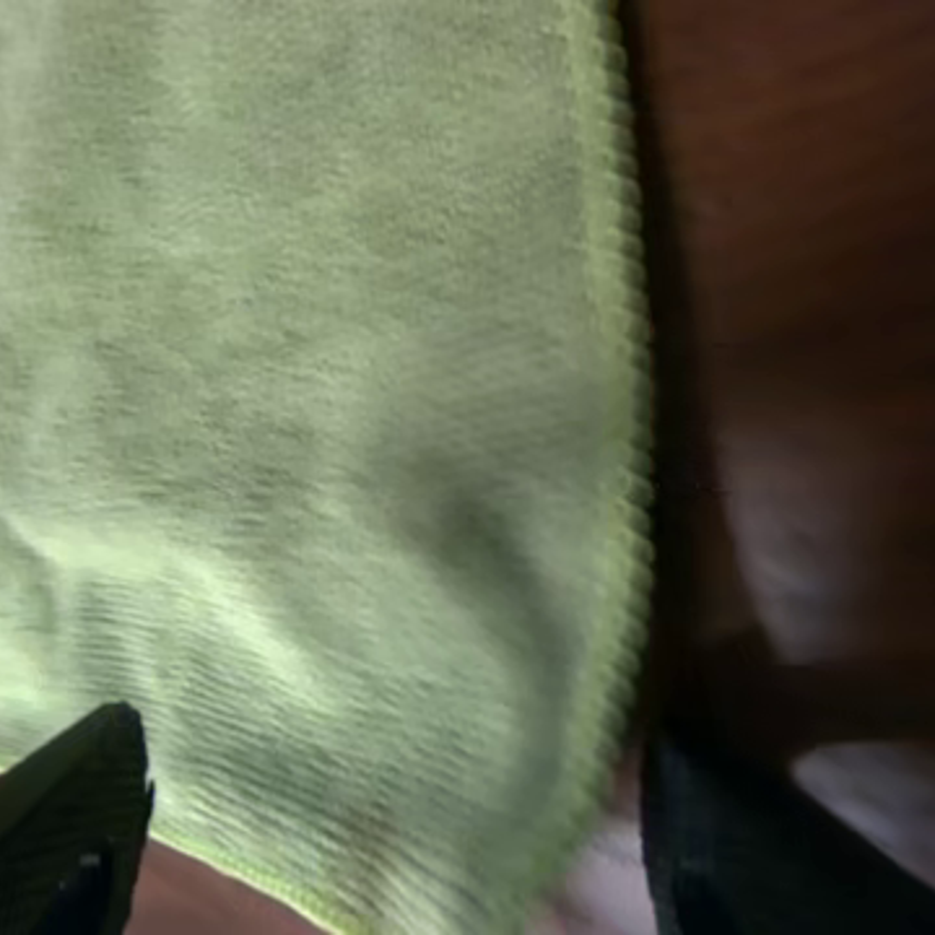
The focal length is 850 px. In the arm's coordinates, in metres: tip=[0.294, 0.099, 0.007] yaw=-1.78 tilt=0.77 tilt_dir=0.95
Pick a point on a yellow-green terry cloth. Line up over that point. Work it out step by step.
Yellow-green terry cloth: pixel (224, 232)
Spot straight below the gripper: (479, 723)
Gap right in the image ≈ -0.055 m
Gap up in the image ≈ 0.065 m
Image right, in the arm's axes = (cos(yaw), sin(yaw)) = (cos(-1.78), sin(-1.78)) = (-0.208, -0.978)
Image up, in the arm's axes = (-sin(yaw), cos(yaw)) = (0.978, -0.208)
Move = gap right × image right + gap up × image up = -0.055 × (-0.208, -0.978) + 0.065 × (0.978, -0.208) = (0.075, 0.040) m
Target = tip + move = (0.294, 0.099) + (0.075, 0.040) = (0.369, 0.139) m
Distance to move = √(0.075² + 0.040²) = 0.085 m
Already lined up (within 0.02 m)? 0.085 ≥ 0.02, so no
